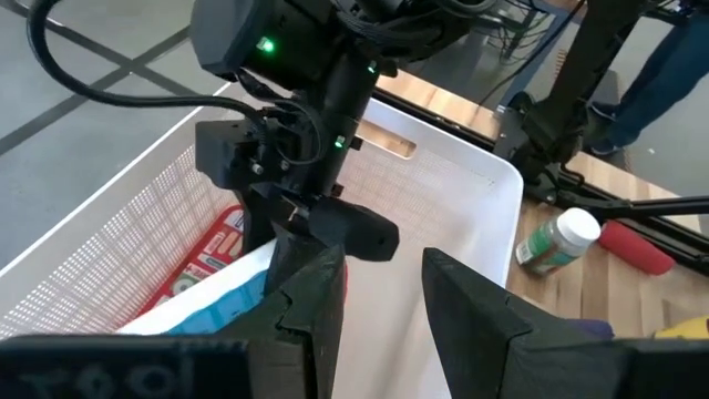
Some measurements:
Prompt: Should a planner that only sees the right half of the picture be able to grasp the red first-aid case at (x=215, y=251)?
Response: no

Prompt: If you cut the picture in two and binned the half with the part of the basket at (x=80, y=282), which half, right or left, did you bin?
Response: left

